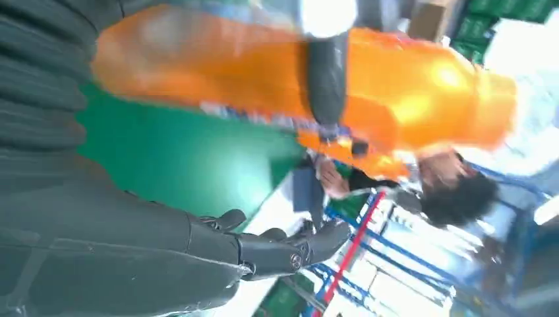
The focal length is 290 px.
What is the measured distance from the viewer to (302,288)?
195.9 cm

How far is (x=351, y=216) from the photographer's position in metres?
2.291

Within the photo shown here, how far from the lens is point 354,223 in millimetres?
2226

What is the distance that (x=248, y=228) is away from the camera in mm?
716

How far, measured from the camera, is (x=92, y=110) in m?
0.290

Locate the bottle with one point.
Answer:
(409, 86)

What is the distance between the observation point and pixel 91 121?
29.3 cm
